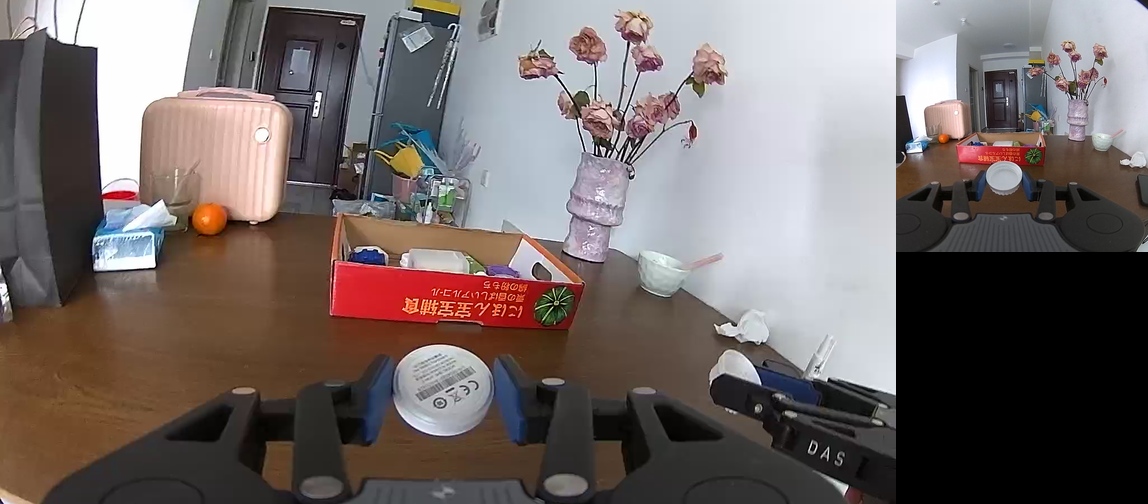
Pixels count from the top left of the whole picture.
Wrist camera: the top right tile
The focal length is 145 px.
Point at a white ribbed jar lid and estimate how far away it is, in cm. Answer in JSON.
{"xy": [1003, 179], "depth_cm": 12.7}
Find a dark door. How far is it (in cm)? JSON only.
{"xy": [1000, 108], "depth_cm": 506.7}
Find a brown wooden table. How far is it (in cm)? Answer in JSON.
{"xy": [936, 170], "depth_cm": 46.4}
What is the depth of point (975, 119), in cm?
435.9
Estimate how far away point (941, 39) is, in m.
2.574
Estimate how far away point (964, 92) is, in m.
3.314
